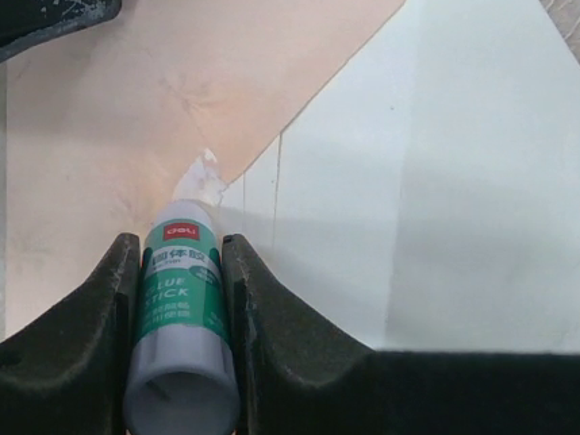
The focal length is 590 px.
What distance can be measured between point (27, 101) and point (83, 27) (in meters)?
0.03

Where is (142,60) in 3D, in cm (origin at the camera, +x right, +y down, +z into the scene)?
(-4.1, -4.3, 15.6)

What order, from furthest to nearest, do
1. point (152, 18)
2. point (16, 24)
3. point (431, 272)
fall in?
point (431, 272), point (152, 18), point (16, 24)

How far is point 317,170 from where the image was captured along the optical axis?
0.552 feet

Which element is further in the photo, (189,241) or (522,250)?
(522,250)

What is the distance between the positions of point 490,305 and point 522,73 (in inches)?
2.60

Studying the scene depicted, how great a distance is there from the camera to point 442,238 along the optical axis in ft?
0.58

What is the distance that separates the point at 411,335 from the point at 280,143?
2.69 inches

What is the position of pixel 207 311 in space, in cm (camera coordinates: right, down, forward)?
(-1.6, 1.8, 11.3)

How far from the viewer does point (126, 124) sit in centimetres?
15.9

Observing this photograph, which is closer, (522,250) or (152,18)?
(152,18)

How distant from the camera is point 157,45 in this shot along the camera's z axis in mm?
156

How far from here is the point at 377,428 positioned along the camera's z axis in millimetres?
45

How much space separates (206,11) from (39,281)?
92 mm

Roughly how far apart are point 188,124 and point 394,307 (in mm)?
79

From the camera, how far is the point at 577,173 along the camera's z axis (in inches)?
6.96

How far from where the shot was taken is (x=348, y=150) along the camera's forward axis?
16.8cm

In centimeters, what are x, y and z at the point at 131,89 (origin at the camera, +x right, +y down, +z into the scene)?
(-4.4, -3.6, 15.7)

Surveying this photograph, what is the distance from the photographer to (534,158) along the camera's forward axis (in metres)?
0.17

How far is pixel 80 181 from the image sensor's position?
6.35 inches

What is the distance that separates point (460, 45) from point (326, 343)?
10.6cm

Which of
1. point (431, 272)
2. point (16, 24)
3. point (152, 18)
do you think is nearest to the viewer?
point (16, 24)
